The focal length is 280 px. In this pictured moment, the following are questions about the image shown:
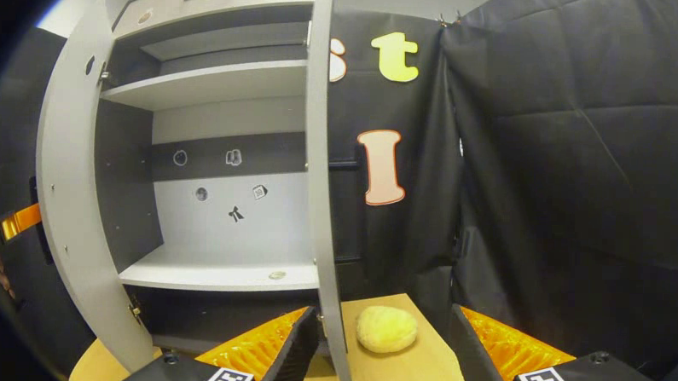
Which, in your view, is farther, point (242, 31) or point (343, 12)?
point (343, 12)

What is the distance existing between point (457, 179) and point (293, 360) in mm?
1041

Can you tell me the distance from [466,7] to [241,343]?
5.021ft

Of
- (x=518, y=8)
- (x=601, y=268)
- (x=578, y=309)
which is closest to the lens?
(x=601, y=268)

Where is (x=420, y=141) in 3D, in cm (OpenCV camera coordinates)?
(31.4, -22.2, 101.2)

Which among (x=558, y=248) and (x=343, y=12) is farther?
(x=343, y=12)

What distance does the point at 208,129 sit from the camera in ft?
2.306

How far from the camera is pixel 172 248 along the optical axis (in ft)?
2.302

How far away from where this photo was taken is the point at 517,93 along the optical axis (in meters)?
0.640

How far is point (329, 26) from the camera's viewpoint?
18.7 cm

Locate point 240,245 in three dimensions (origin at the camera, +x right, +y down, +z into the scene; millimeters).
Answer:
(-292, 175, 747)

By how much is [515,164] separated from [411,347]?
70.8 centimetres

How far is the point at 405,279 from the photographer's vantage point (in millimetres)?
1044

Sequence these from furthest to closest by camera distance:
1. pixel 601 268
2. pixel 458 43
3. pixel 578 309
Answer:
pixel 458 43
pixel 578 309
pixel 601 268

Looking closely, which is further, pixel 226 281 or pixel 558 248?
pixel 558 248

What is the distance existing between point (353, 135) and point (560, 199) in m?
0.718

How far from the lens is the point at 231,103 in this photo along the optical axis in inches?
27.53

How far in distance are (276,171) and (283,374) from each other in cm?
69.2

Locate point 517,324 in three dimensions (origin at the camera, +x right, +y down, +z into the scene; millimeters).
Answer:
(624, 560, 723)

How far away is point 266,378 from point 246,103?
757mm

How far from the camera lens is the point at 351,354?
0.649m

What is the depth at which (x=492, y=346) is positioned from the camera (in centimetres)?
8.6

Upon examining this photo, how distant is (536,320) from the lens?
63.3cm
